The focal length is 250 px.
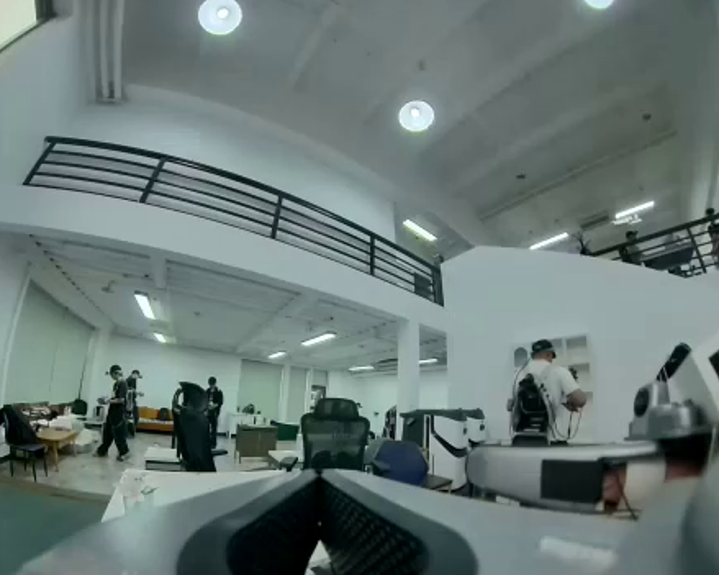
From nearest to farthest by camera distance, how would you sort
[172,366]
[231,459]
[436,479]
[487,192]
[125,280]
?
[436,479], [125,280], [231,459], [172,366], [487,192]

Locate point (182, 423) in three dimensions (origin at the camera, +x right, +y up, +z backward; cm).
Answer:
(-99.1, -74.3, -102.5)

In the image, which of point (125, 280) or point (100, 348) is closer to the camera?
point (125, 280)

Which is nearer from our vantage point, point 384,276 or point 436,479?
point 436,479

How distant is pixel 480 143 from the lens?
14.354ft

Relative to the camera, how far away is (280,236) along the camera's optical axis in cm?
293.2

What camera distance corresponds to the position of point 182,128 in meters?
2.646

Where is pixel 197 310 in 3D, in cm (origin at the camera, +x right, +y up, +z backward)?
(-277.7, -30.1, -369.6)

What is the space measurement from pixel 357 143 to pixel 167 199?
10.346 ft

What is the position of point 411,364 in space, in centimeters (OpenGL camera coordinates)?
(74.2, -103.1, -330.6)

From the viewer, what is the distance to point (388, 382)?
17.362 ft

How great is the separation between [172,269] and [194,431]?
2377 millimetres

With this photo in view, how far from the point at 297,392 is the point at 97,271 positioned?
418.7 centimetres

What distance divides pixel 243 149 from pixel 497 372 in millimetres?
4548

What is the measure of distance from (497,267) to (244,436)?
16.566ft

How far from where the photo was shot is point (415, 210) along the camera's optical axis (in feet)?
16.725

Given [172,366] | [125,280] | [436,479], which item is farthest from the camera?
[172,366]

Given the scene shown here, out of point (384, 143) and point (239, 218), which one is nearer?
point (239, 218)

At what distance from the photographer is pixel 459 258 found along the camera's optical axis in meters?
4.236

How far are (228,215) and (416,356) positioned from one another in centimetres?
302.6

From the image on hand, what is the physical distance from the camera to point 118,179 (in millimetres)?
1941

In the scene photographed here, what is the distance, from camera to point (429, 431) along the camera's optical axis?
2302 mm

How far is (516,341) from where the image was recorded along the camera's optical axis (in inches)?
119.70
